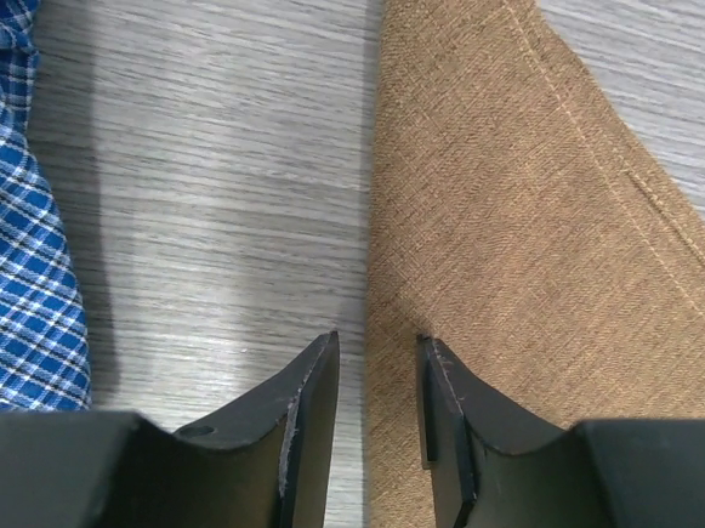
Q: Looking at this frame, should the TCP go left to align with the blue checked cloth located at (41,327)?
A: Yes
